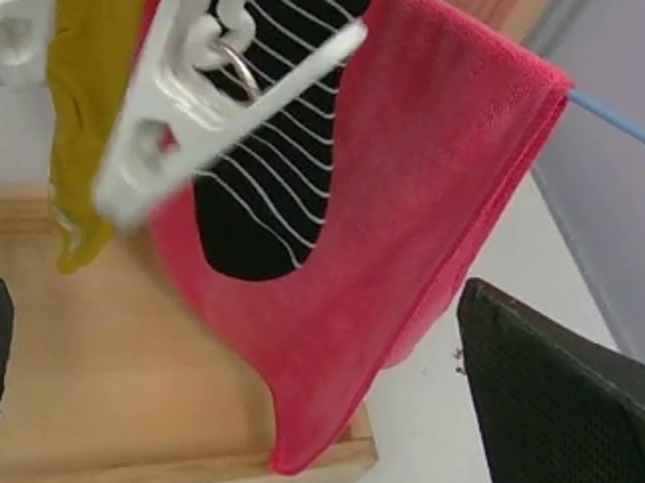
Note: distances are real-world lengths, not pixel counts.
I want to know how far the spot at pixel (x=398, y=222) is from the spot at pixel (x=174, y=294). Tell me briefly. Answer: Estimated: 285 mm.
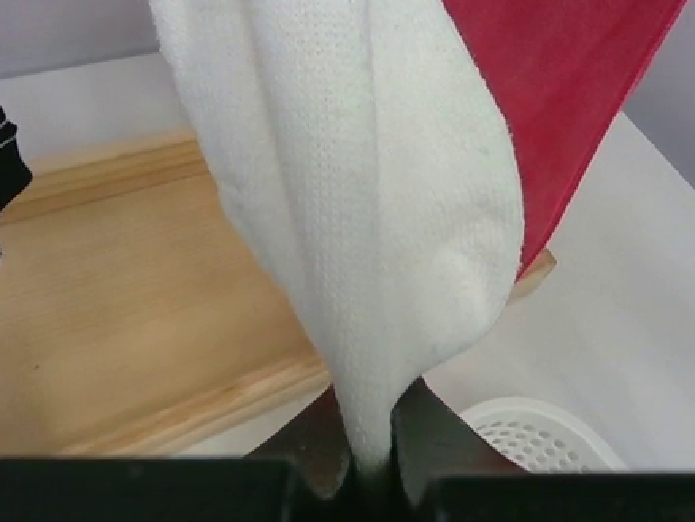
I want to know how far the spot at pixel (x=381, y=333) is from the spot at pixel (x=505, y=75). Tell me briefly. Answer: Estimated: 346 mm.
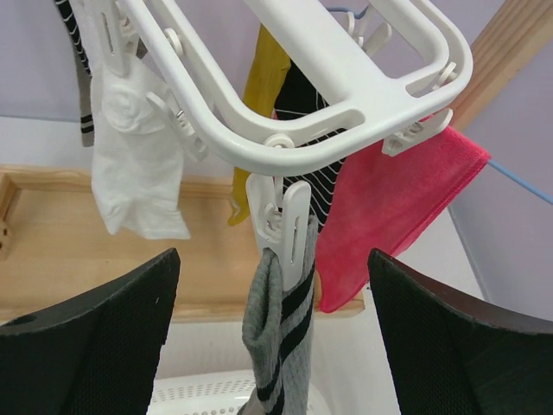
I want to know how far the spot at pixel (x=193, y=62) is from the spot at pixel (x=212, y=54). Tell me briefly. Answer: Estimated: 514 mm.
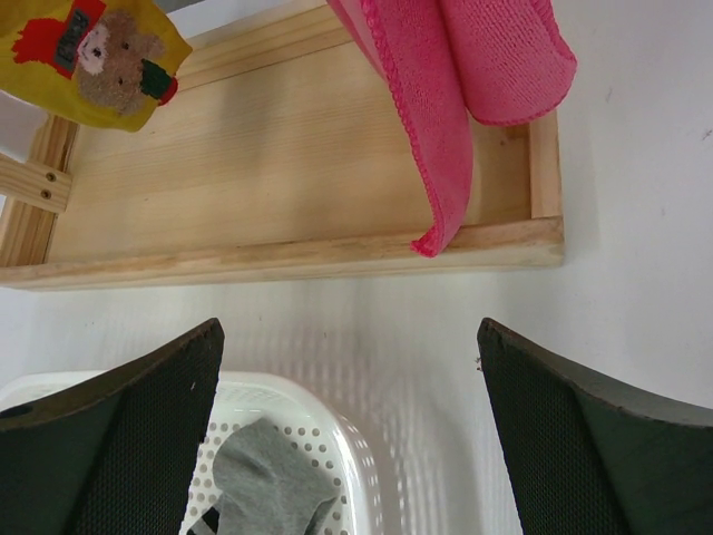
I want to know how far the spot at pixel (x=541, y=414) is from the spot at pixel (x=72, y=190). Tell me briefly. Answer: Estimated: 582 mm.
